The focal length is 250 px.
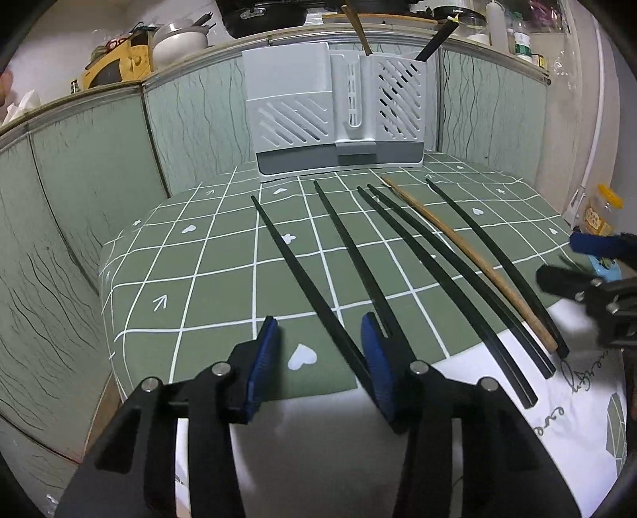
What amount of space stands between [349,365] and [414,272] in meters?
0.08

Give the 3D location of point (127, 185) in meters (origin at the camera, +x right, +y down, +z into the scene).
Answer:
(-0.575, -0.235, 0.546)

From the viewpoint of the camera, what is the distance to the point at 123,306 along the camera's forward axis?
0.473ft

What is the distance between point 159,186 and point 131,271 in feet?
2.32

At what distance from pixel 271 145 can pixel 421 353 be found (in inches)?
10.84

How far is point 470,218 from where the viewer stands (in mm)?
199

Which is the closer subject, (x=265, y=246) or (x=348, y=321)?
(x=348, y=321)

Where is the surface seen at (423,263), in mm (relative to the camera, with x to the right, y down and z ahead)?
(73, 0, 158)

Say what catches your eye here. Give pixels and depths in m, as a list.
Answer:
- green checked cloth (206,262): 0.179 m
- wooden chopstick (476,257): 0.154 m
- white utensil holder (338,116): 0.268 m

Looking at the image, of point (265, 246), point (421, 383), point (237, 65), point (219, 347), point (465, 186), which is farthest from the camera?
point (237, 65)

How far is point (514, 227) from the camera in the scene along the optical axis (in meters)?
0.19

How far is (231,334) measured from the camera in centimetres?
12.7

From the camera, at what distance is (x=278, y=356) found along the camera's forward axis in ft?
0.38

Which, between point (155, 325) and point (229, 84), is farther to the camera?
point (229, 84)

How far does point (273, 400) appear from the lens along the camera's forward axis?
98 millimetres

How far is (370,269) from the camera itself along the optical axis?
16.0cm

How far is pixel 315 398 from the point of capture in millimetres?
98

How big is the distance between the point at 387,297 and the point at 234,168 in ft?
1.15
